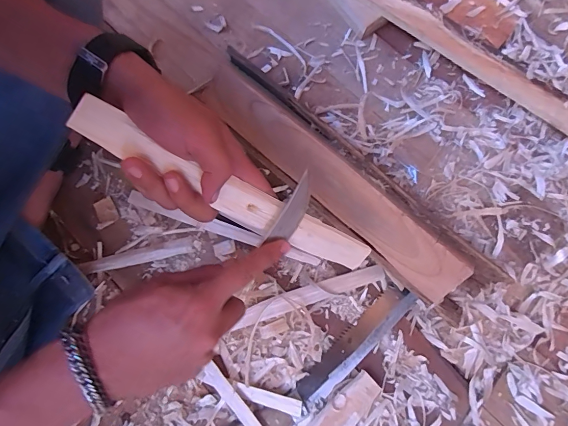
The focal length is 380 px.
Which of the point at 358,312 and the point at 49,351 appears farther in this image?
the point at 358,312

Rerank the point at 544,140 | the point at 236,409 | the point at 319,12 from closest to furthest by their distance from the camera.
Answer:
the point at 236,409, the point at 544,140, the point at 319,12

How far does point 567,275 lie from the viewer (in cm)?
48.1

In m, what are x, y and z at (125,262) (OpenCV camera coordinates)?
(-0.201, 0.063, 0.488)

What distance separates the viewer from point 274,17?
22.22 inches

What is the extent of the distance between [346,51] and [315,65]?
0.161 ft

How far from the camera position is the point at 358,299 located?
47.6cm

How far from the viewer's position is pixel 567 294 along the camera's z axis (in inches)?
18.69

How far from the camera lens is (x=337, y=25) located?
1.841 feet

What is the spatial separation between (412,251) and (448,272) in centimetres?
4.3

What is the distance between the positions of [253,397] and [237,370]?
0.035m

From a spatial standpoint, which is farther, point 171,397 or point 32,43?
point 171,397

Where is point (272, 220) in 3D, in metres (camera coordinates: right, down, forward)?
(-0.010, 0.006, 0.311)

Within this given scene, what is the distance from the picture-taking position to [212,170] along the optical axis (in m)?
0.262

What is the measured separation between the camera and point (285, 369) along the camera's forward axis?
452 mm

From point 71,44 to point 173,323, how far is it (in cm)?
20.9

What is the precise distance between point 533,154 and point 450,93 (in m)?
0.136

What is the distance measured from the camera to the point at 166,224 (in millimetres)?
496

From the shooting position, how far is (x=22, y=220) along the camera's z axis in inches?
17.15

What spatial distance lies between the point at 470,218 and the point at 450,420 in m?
0.244

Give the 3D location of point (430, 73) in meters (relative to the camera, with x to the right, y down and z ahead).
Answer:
(0.205, -0.195, 0.537)

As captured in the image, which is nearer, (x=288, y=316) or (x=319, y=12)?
(x=288, y=316)

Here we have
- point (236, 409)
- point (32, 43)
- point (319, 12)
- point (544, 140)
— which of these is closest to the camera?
point (32, 43)
